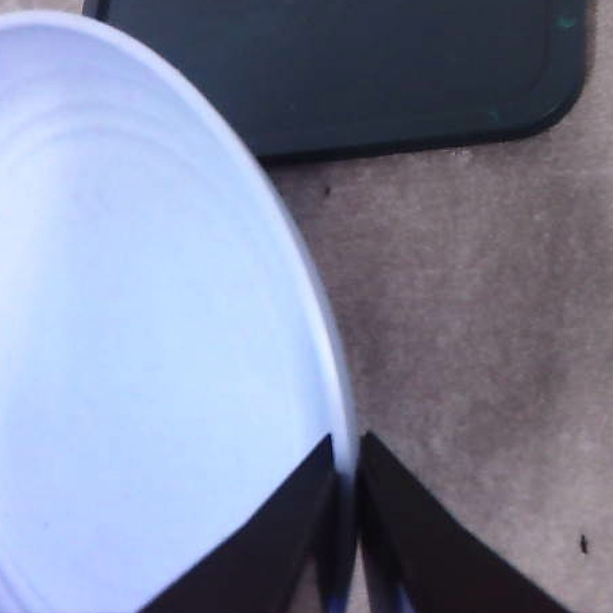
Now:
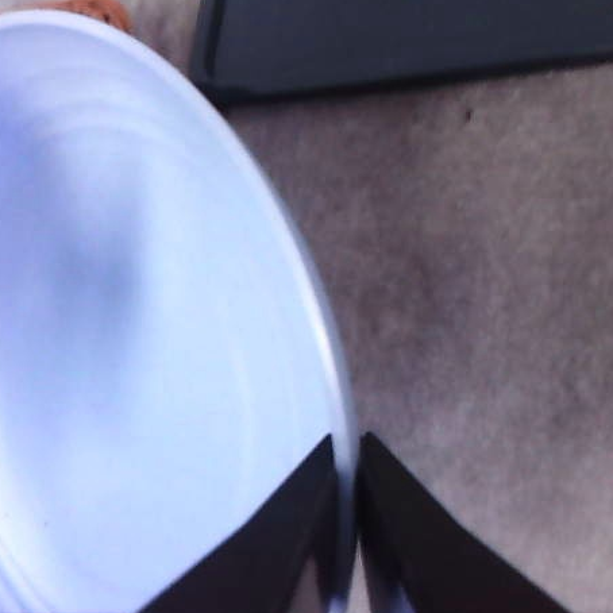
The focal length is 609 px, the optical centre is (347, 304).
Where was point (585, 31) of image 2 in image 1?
[422, 120]
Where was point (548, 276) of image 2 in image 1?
[402, 339]
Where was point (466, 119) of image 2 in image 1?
[325, 194]
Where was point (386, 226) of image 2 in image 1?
hidden
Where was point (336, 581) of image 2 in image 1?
on the gripper
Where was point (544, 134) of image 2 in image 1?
[393, 210]
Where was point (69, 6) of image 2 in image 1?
out of view
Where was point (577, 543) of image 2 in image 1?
hidden
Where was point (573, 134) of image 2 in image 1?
[416, 210]
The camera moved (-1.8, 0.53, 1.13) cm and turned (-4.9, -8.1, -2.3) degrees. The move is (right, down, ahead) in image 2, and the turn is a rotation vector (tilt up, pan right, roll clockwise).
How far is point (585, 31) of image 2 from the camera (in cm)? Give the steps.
Same point in image 1: (422, 120)
Lens distortion: small
Without the rotation = (422, 120) rotated by (4.9, 8.1, 2.3) degrees = (524, 60)
Disparity in x = 524 - 585 = -61 px
Pixels from centre = 524 - 347 = 177 px
Depth = (focal length * move right - pixels from centre * move ahead) / disparity = (609 * (-1.8) - 177 * 1.13) / (-61) = (-1096.2 - 200.01) / (-61) = -1296.21 / (-61) = 21.2 cm
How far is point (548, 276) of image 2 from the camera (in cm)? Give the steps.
Same point in image 1: (402, 339)
Lens distortion: small
Without the rotation = (402, 339) rotated by (4.9, 8.1, 2.3) degrees = (490, 291)
Disparity in x = 490 - 548 = -58 px
Pixels from centre = 490 - 347 = 143 px
Depth = (focal length * move right - pixels from centre * move ahead) / disparity = (609 * (-1.8) - 143 * 1.13) / (-58) = (-1096.2 - 161.59) / (-58) = -1257.79 / (-58) = 21.7 cm
